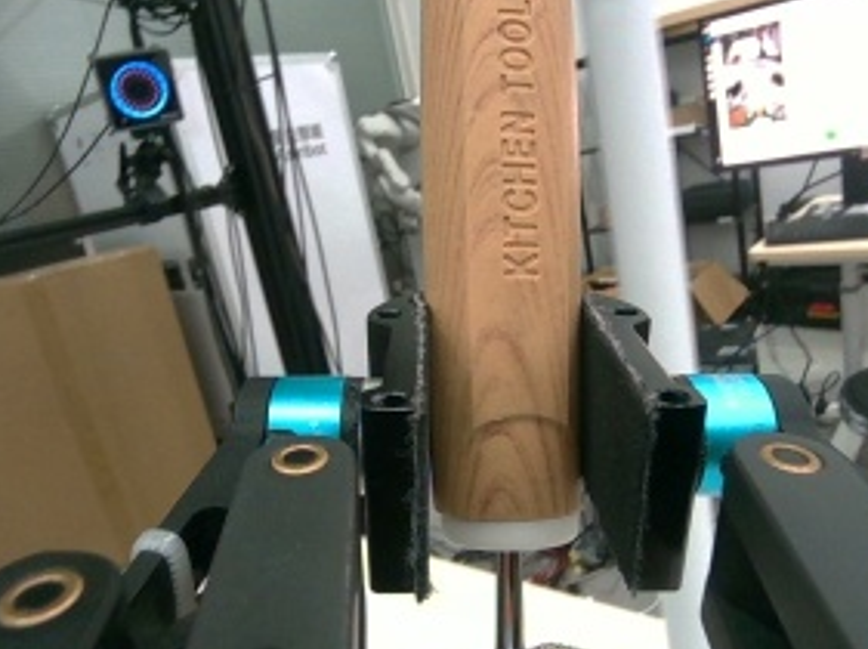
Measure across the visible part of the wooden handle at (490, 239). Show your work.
Physical size ≈ 2.4 cm
Edges: (424, 239), (579, 239)
Size in the image = 579 − 424 = 155 px
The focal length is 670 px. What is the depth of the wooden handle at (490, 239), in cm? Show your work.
Depth = focal length × physical size ÷ size in the image = 670 × 2.4 ÷ 155 = 10.4 cm
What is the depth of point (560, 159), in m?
0.10
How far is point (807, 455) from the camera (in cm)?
7.1
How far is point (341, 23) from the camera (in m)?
3.19
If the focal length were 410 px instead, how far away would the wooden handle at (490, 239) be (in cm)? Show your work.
Depth = focal length × physical size ÷ size in the image = 410 × 2.4 ÷ 155 = 6.3 cm
